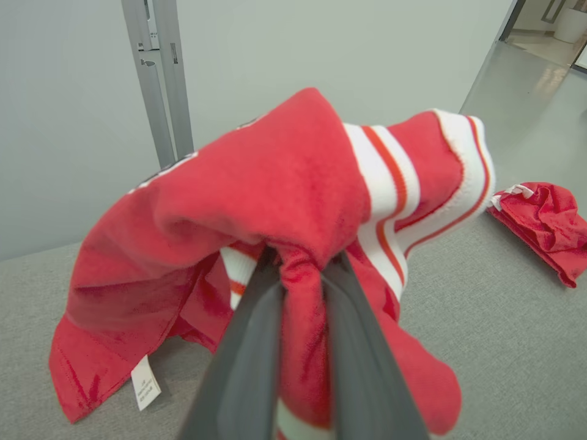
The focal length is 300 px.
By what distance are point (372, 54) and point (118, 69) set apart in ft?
1.858

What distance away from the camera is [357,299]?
74 mm

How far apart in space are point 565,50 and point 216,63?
192.51 inches

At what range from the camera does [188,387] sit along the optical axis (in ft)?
0.838

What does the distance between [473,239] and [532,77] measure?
343.5cm

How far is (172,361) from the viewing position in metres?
0.269

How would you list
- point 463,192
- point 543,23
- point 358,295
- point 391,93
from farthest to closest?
point 543,23 → point 391,93 → point 463,192 → point 358,295

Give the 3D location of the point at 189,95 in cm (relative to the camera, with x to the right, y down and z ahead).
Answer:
(-20.7, -24.7, 58.3)

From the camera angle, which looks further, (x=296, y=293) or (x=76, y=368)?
(x=76, y=368)

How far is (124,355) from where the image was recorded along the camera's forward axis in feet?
0.816

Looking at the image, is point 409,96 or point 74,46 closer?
point 74,46

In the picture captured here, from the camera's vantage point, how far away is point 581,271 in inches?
14.95

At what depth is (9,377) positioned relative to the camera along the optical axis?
24.5cm

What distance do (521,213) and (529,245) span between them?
0.154ft

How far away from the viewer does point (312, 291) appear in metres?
0.076

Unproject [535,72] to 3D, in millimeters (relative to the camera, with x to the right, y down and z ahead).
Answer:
(2477, -1509, 2897)

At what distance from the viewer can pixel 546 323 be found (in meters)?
0.343

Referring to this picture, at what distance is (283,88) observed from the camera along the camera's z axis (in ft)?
2.194

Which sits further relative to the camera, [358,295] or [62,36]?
[62,36]

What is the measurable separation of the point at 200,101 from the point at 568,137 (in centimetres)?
247.4

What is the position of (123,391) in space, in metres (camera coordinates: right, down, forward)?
(-0.142, 0.143, 0.248)

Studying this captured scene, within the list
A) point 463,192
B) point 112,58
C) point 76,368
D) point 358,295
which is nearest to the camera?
point 358,295

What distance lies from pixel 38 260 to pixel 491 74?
135.87 inches
